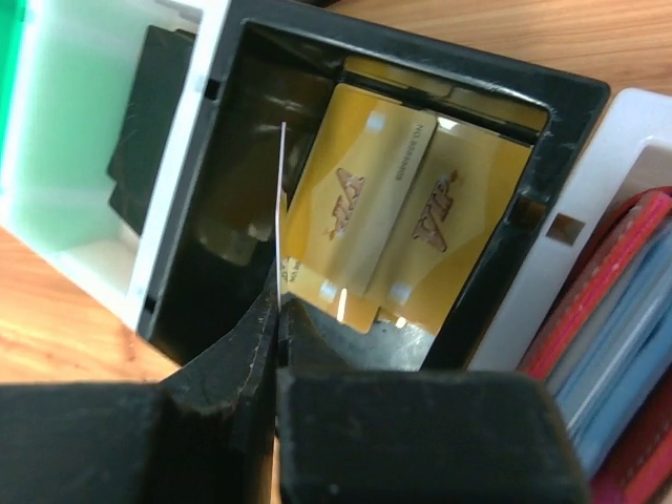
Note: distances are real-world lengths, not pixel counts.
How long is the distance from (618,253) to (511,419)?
6.7 cm

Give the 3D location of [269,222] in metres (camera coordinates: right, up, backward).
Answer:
(-0.033, 0.015, -0.221)

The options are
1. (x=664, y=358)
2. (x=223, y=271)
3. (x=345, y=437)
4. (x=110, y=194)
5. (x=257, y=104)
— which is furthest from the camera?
(x=110, y=194)

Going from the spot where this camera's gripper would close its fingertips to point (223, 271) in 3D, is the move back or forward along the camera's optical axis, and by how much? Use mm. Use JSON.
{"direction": "forward", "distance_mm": 58}

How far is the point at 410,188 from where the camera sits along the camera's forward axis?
7.86 inches

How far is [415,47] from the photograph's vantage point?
0.127 metres

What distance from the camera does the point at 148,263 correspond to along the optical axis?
17.9 cm

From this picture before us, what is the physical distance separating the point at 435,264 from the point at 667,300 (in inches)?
4.25

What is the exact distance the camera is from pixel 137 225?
26.1 centimetres

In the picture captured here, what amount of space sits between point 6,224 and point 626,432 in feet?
0.912

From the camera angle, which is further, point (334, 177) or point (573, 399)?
point (334, 177)

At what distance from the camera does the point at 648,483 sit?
0.293ft

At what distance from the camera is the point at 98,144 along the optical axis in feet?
0.818

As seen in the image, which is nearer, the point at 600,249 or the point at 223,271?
the point at 600,249

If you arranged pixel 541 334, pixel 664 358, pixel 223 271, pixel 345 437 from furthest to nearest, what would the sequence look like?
pixel 223 271 → pixel 541 334 → pixel 664 358 → pixel 345 437

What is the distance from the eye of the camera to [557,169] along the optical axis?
0.380 ft

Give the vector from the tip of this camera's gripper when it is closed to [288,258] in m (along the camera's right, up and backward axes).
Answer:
(-0.007, 0.014, -0.083)

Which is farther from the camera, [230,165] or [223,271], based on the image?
[223,271]

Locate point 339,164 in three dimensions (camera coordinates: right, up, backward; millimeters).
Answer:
(1, 41, -214)

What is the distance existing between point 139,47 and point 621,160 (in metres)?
0.239

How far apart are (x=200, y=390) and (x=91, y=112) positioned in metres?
0.225

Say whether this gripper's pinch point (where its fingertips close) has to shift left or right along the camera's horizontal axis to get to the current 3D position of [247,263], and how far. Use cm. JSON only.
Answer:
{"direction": "left", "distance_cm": 2.6}

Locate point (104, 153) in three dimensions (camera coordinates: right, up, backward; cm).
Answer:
(-13.7, 5.8, -25.5)

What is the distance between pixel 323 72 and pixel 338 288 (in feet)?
0.329

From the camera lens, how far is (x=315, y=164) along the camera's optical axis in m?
0.220

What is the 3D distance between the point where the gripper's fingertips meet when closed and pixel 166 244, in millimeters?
59

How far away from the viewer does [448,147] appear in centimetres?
19.2
